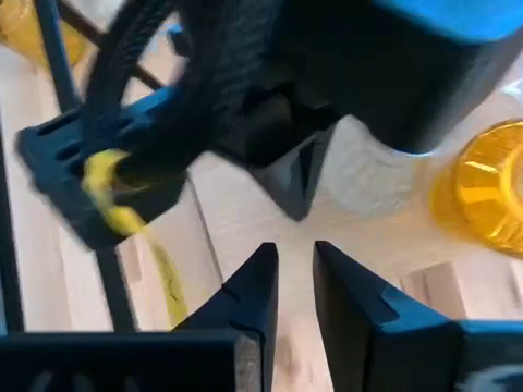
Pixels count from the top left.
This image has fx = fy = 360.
> Tell me whether the yellow vase at pixel 517,197 is left or right of the end effector.
right
> Would a 0.097 meters advance of the TCP along its approach vector fall short of the yellow vase at pixel 517,197? True or false?
false
